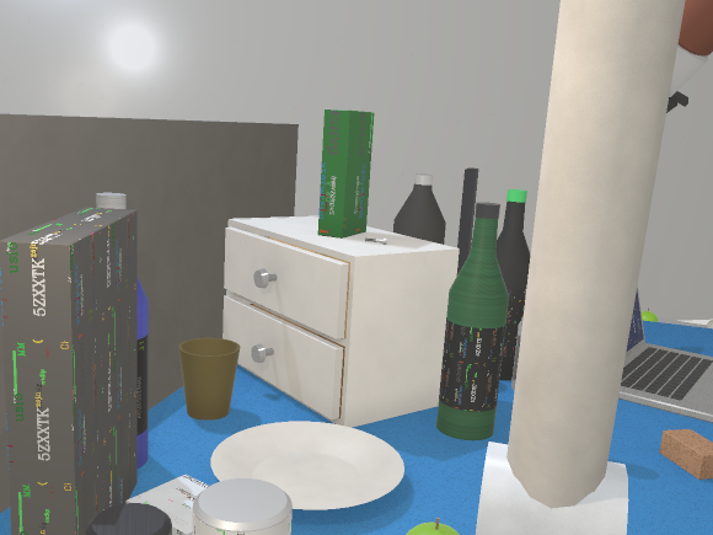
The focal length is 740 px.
Where along the depth axis is the bottle at (475,337), counting from the camera in centimeters?
91.8 cm.

In terms of distance from the camera, by what margin does the box at (68,389) exceed pixel (551,349) in centimeters?
9.5 cm.

Give me the direct distance from the plate at (312,463) to the bottle at (475,337). Answer in centimeters.
25.3 cm.

What is the depth value of the plate at (312,463) in centimeters?
84.3 cm.

Depth-wise, which is further back, pixel (652,110) or pixel (12,304)?
Pixel (12,304).

